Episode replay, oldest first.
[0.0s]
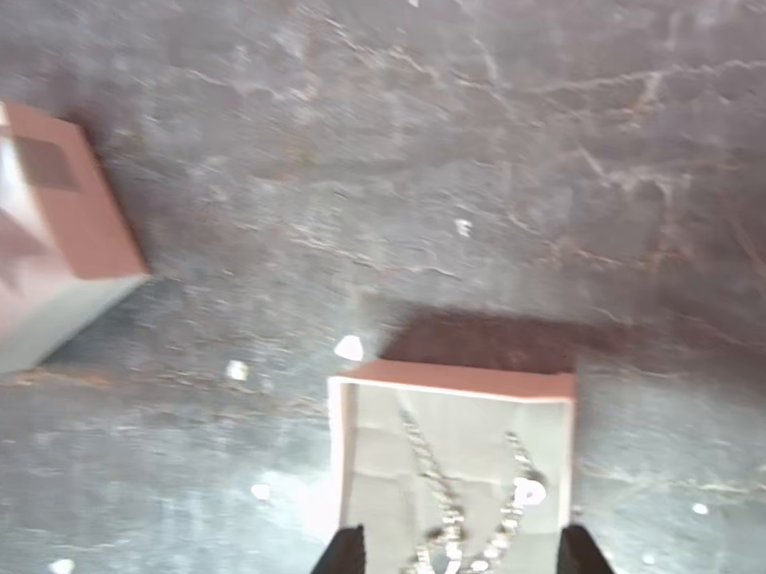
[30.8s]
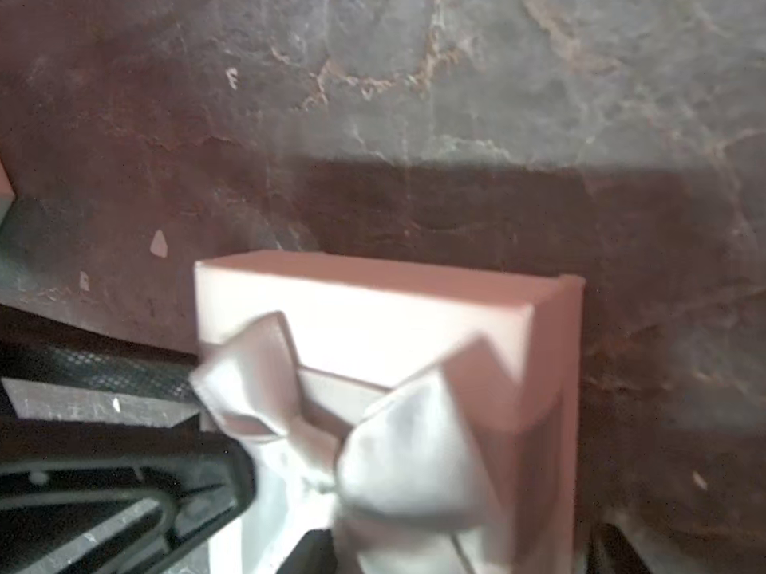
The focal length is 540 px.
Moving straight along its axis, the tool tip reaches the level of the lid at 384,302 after 0.4 inches.
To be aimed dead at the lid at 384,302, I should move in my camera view up.
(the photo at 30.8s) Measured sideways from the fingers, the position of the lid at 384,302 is 0.4 inches to the left.
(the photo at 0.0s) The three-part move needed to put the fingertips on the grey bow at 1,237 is 6.4 inches to the left, 0.3 inches up and 4.4 inches forward.
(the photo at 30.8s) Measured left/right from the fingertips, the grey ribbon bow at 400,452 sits 0.3 inches to the left.
